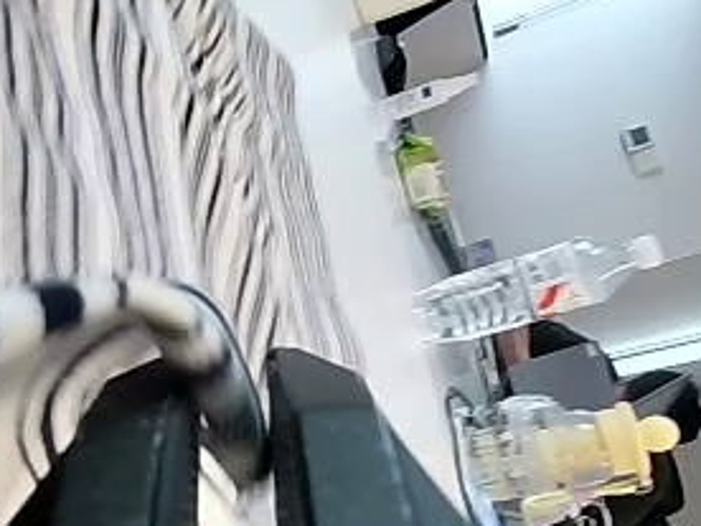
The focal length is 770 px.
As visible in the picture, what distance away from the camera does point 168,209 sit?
236 millimetres

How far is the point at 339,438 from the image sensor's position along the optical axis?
7.4cm

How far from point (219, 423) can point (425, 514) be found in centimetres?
2.9

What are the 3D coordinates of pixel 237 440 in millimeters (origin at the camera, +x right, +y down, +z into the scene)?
(-13, 21, 89)

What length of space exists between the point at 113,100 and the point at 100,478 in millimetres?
172

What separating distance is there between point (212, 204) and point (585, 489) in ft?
2.319

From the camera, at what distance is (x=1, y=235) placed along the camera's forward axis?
0.148m

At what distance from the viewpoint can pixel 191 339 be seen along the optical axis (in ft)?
0.278

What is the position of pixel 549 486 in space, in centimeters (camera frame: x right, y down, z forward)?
(21.4, 24.4, 85.8)

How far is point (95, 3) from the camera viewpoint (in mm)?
229

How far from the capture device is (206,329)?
0.283ft

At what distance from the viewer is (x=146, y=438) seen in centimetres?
7.4

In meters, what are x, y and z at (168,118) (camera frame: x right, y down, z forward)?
(-0.061, -0.048, 0.256)

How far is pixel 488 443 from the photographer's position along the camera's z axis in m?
0.870

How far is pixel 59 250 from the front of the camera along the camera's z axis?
0.550 ft
